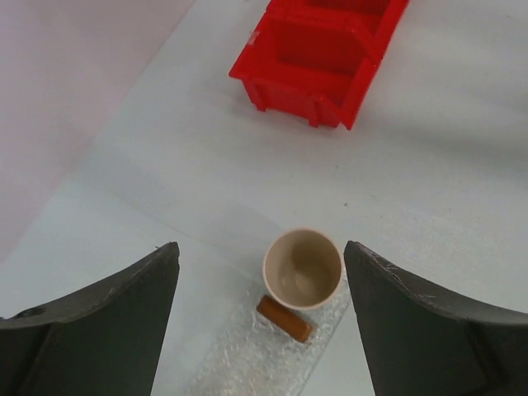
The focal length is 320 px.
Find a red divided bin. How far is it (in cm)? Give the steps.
Location: (308, 62)
Endpoints: (260, 21), (374, 73)
Size in the image = √((374 − 260)² + (73 − 21)²) = 125 px
Actual size ≈ 18.1 cm
Depth = focal length × actual size ÷ size in the image = 320 × 18.1 ÷ 125 = 46.3 cm
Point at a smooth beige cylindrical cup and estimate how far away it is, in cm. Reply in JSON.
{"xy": [303, 271], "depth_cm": 40.3}
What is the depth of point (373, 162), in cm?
43.7
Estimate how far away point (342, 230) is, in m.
0.418
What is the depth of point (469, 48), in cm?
45.5
